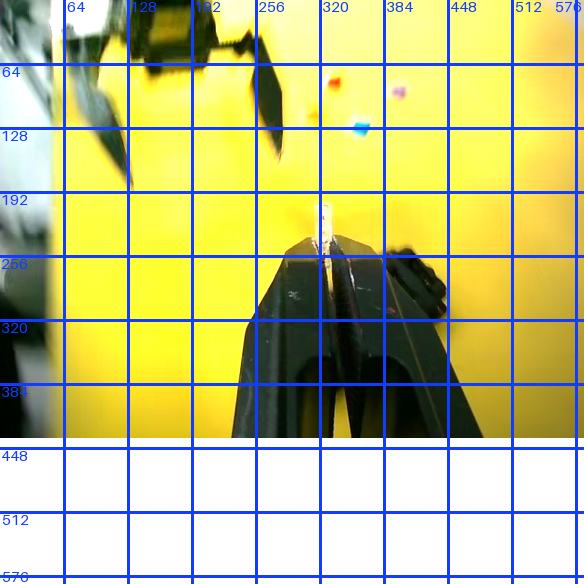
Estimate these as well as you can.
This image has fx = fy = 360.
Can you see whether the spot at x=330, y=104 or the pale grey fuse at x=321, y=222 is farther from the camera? The spot at x=330, y=104.
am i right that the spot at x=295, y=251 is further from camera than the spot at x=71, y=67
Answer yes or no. No.
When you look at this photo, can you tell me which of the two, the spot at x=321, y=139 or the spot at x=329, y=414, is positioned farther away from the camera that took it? The spot at x=321, y=139.
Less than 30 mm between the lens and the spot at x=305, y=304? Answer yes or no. No.
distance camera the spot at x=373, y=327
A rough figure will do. 62 mm.
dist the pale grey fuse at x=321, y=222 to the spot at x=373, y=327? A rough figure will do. 46 mm.
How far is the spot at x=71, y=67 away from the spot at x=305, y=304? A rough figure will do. 171 mm.
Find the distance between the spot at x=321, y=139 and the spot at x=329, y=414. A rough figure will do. 252 mm.
